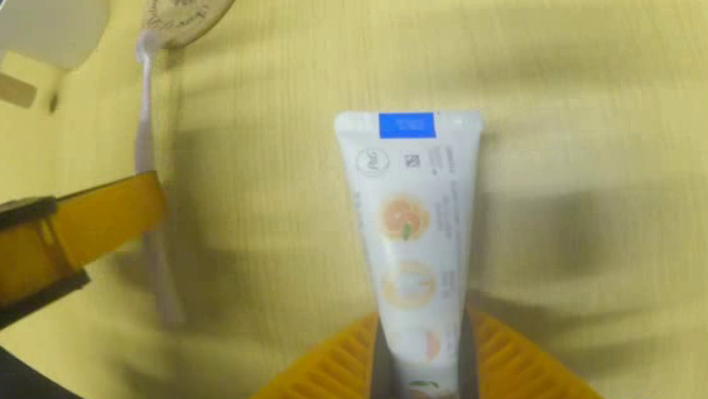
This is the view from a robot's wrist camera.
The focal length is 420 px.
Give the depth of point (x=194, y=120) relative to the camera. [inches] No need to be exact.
9
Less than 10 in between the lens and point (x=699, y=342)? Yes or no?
Yes
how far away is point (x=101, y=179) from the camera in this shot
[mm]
271
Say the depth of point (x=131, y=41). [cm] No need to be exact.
27
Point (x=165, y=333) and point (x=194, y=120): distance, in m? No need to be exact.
0.16
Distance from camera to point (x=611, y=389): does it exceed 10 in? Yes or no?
No
